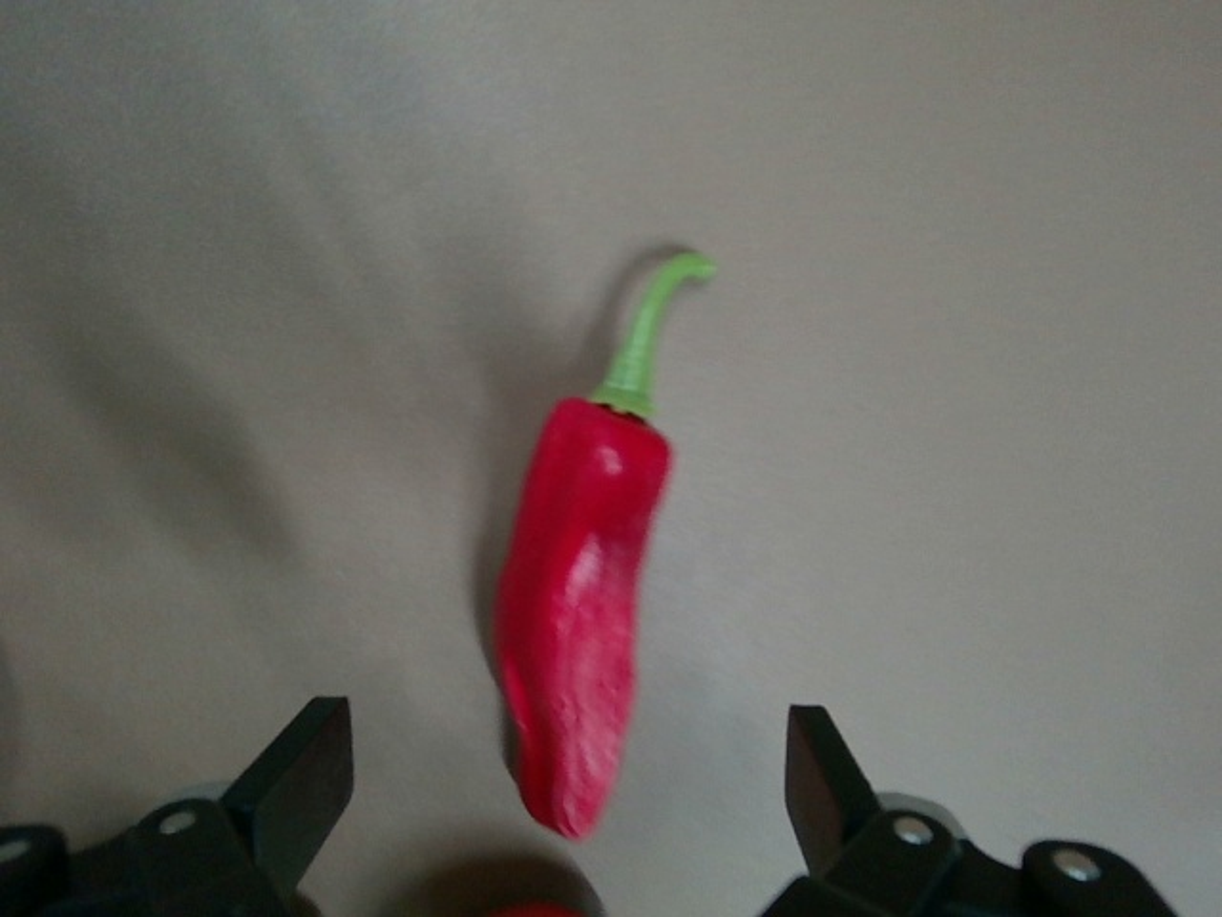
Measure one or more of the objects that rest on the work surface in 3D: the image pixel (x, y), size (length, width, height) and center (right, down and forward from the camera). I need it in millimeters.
- red chili pepper: [566, 608], [159, 39, 40], [-7, 23, 197] mm

